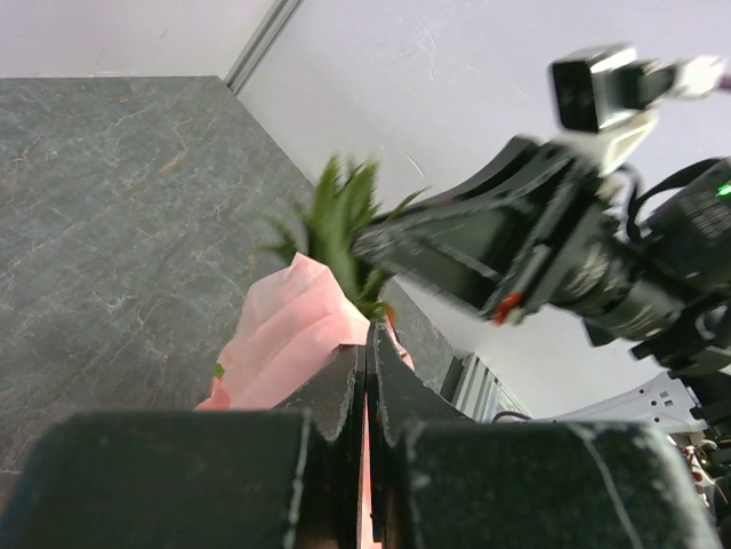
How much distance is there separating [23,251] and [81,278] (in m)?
0.05

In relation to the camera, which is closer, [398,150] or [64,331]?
[64,331]

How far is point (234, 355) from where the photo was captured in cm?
15.0

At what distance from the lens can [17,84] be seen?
524mm

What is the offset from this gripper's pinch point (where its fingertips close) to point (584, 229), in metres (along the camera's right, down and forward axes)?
(0.108, -0.042, 0.075)

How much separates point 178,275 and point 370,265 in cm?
38.1

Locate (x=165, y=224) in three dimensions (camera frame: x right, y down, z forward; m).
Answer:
(-0.261, -0.065, 0.562)

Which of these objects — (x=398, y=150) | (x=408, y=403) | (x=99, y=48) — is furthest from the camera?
(x=398, y=150)

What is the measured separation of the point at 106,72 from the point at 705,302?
0.75m

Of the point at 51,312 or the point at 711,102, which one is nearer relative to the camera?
the point at 51,312

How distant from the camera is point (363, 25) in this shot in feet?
2.49

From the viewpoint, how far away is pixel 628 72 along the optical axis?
0.22 m

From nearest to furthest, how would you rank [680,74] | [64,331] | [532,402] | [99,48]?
[680,74], [64,331], [99,48], [532,402]

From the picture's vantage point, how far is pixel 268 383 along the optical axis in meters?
0.13

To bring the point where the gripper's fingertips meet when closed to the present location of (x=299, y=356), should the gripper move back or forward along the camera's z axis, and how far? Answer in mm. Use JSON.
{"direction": "back", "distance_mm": 25}

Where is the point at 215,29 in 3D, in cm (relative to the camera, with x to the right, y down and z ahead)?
(-25.6, -40.4, 72.6)

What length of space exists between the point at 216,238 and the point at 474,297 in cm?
46.1

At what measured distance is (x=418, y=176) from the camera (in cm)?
81.9

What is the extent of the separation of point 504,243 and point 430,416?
17.5 cm

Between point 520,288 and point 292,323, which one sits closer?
point 292,323

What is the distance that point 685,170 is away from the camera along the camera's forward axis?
26.5cm

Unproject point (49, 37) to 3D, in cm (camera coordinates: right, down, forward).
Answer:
(-37.9, -28.1, 52.1)

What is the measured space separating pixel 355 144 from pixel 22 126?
1.656 ft

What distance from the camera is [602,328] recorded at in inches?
11.54

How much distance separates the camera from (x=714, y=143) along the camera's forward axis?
63.7 cm

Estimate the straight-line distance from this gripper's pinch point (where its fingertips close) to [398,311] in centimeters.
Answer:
67.7

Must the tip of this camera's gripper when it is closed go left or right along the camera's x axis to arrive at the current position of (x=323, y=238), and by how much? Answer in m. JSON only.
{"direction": "left", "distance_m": 0.022}
